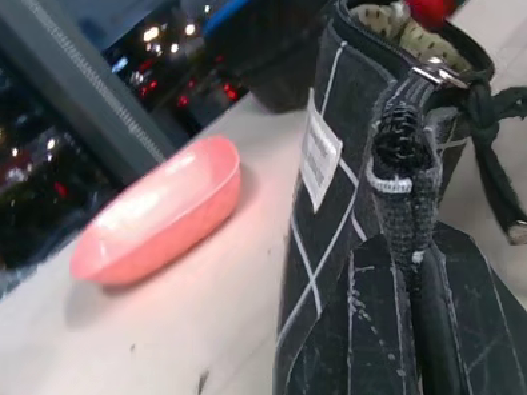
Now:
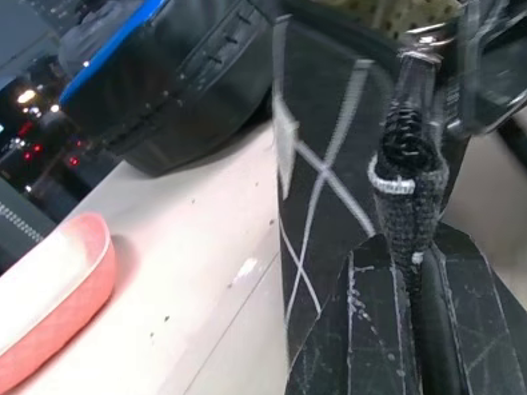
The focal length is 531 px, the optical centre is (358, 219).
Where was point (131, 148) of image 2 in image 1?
[261, 83]
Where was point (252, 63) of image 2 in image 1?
hidden
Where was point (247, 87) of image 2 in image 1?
hidden
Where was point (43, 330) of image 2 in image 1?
[174, 231]
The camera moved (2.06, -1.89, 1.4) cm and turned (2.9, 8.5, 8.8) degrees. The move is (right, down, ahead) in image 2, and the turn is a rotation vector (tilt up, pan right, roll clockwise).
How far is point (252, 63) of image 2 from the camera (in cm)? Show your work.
Same point in image 1: hidden, so can't triangulate
Depth by eye ≈ 41.6 cm
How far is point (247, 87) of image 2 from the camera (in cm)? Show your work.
Same point in image 1: hidden, so can't triangulate
Depth by eye ≈ 41.8 cm
